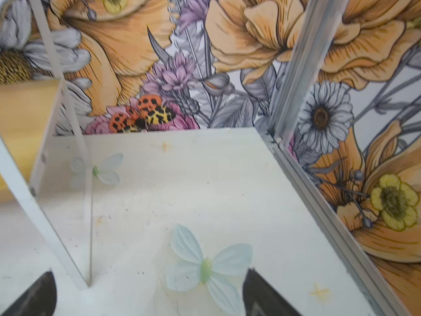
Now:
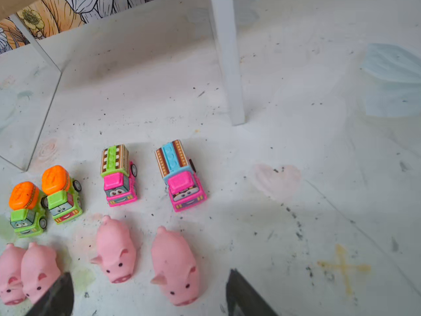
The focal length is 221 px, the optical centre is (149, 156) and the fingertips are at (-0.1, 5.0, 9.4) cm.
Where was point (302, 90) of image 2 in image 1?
[134, 258]
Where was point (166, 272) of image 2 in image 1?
out of view
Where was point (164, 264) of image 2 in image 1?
out of view
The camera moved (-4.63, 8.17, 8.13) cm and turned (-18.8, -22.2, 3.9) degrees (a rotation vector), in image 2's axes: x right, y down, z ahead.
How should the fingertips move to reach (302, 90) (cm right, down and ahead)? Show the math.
Match in image 1: (134, 258)
Lens distortion: small, but non-square pixels can throw off triangulation
Estimated depth ≈ 21.1 cm
Right of the camera ≈ 14.6 cm
Down from the camera ≈ -6.0 cm
Offset = (right, down, depth) - fingertips = (14.6, -6.0, 21.1) - (-0.1, 5.0, 9.4) = (14.7, -11.0, 11.7) cm
Between the fingers? no
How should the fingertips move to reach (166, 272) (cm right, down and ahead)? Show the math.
Match in image 1: out of view, so can't triangulate
Estimated depth ≈ 15.3 cm
Right of the camera ≈ 1.2 cm
Down from the camera ≈ 7.5 cm
Offset = (right, down, depth) - fingertips = (1.2, 7.5, 15.3) - (-0.1, 5.0, 9.4) = (1.3, 2.5, 5.9) cm
Between the fingers? no
